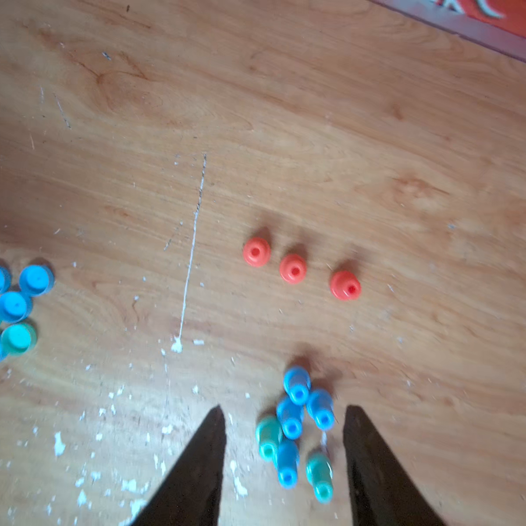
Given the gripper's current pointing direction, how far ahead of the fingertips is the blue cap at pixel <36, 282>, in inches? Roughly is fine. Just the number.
7
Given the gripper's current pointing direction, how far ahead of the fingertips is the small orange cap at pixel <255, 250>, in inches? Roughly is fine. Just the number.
7
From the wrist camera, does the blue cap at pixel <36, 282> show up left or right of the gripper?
left
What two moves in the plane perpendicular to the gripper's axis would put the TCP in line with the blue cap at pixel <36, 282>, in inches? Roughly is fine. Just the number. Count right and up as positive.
-9, -2
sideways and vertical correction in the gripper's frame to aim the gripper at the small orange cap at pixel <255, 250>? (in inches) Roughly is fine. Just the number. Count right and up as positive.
-1, -1
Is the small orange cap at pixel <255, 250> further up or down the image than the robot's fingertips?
up
